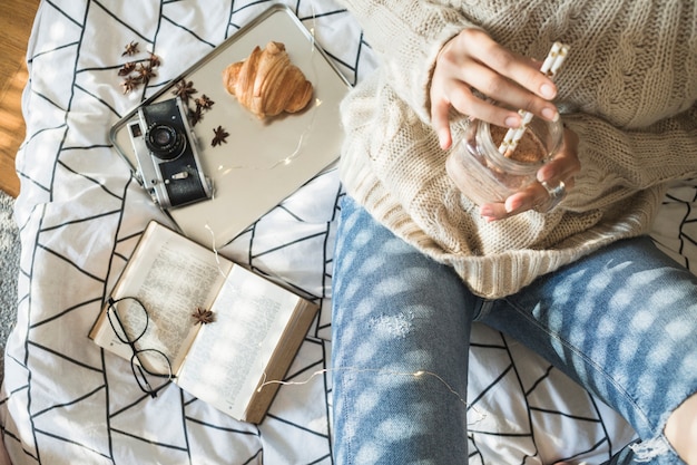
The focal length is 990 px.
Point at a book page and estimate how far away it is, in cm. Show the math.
Pixel: (237, 341)
Opposite edges: (208, 401), (266, 280)
Span in pixels = sqrt((266 - 208)**2 + (401 - 280)**2) = 134 px
True span ~ 16.7 cm
Depth = focal length * true span / span in pixels = 990 * 16.7 / 134 = 123.4 cm
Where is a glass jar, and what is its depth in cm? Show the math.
Pixel: (498, 166)
Opposite edges: (450, 177), (562, 134)
Span in pixels = sqrt((562 - 450)**2 + (177 - 134)**2) = 120 px
True span ~ 11.3 cm
Depth = focal length * true span / span in pixels = 990 * 11.3 / 120 = 93.2 cm
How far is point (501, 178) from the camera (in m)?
0.927
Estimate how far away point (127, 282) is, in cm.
124.1
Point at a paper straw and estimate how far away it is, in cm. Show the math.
Pixel: (524, 115)
Opposite edges: (503, 154), (562, 44)
Span in pixels = sqrt((562 - 503)**2 + (154 - 44)**2) = 125 px
True span ~ 10.7 cm
Depth = focal length * true span / span in pixels = 990 * 10.7 / 125 = 84.7 cm
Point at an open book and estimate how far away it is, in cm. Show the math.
Pixel: (194, 342)
Opposite edges: (118, 282), (290, 365)
Span in pixels = sqrt((290 - 118)**2 + (365 - 282)**2) = 191 px
True span ~ 23.8 cm
Depth = focal length * true span / span in pixels = 990 * 23.8 / 191 = 123.4 cm
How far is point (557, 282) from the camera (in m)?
1.071
